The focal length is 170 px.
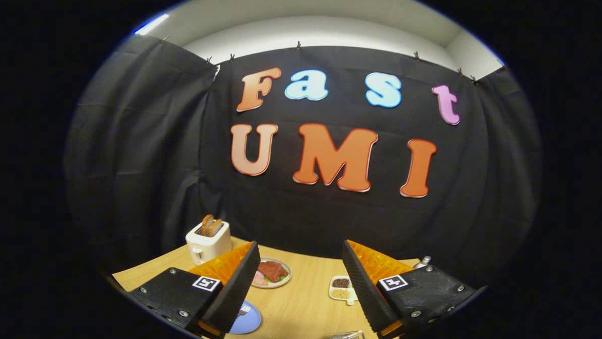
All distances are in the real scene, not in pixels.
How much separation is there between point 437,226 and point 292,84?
1.163 metres

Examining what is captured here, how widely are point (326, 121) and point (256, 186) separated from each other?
0.522m

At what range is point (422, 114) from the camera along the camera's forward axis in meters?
0.609

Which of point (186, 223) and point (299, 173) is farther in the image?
point (186, 223)

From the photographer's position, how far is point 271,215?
2.771ft

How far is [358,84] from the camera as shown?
0.691 meters

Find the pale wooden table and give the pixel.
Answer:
(304, 305)

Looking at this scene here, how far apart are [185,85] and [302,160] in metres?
0.973

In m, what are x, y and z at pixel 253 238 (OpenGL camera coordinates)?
(-0.294, -0.481, -0.907)

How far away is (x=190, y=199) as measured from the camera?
2.963 ft

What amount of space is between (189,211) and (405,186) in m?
1.273

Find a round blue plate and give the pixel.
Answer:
(248,317)

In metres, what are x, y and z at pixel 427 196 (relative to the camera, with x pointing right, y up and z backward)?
(0.608, -0.142, -0.618)

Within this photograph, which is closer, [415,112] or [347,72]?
[415,112]

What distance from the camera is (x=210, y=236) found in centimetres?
49.5

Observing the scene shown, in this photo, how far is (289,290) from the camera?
42.0cm

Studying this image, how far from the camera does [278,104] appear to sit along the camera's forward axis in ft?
2.634

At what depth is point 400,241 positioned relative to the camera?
658mm
